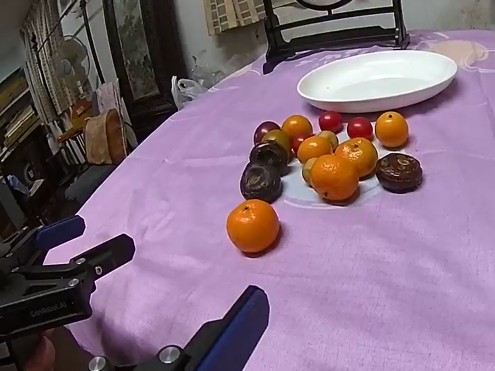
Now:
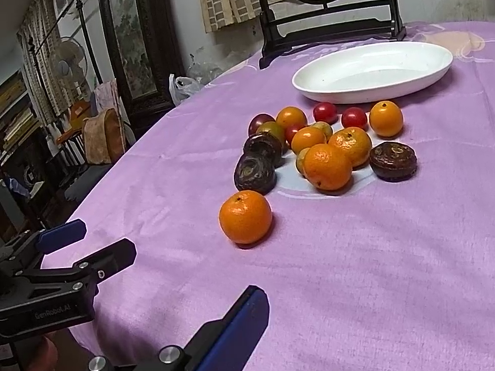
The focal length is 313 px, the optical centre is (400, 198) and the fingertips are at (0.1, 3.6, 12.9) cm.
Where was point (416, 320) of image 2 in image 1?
[423, 330]
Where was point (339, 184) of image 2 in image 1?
[345, 194]
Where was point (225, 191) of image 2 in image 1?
[231, 199]
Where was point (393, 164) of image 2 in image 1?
[400, 176]
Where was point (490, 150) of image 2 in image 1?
[494, 163]
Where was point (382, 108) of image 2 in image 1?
[388, 119]
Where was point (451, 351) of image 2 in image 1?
[457, 361]
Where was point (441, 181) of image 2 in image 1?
[446, 193]
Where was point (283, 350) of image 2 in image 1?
[292, 359]
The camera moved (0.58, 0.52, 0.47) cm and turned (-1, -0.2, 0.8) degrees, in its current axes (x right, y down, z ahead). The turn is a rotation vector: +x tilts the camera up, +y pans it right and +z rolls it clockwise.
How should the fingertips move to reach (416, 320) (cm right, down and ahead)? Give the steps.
In image 1: (423, 330)
Lens distortion: small
Corrected for the turn = (423, 330) rotated by (1, 0.2, -0.8) degrees = (426, 323)
Parallax in x = 426 - 416 = 10 px
Pixels from centre = 426 - 400 = 26 px
Depth = (focal length · move right - pixels from centre · move ahead) / parallax = (313 · 0.58 - 26 · 0.47) / 10 = (181.54 - 12.22) / 10 = 169.32 / 10 = 16.9 cm
Right of the camera ≈ 0.9 cm
Down from the camera ≈ 7.0 cm
From the fingertips = (right, down, depth) - fingertips = (0.9, 7.0, 16.9) - (0.1, 3.6, 12.9) = (0.8, 3.4, 4.0) cm
If I closed now, would that point be between the fingertips? no
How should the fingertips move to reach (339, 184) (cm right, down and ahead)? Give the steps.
In image 1: (345, 194)
Lens distortion: small
Corrected for the turn = (345, 194) rotated by (1, 0.2, -0.8) degrees = (346, 189)
Parallax in x = 346 - 339 = 7 px, too small to triangulate
Depth by eye ≈ 26.4 cm
Right of the camera ≈ -5.3 cm
Down from the camera ≈ -1.2 cm
From the fingertips = (right, down, depth) - fingertips = (-5.3, -1.2, 26.4) - (0.1, 3.6, 12.9) = (-5.4, -4.8, 13.5) cm
If I closed now, would that point be between the fingertips? no
